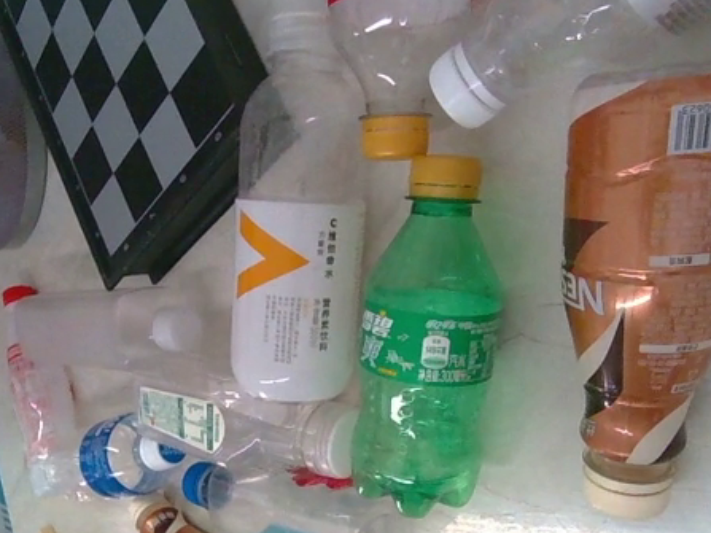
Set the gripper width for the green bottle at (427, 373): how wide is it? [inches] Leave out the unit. 2.2
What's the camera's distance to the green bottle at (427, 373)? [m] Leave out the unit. 0.263
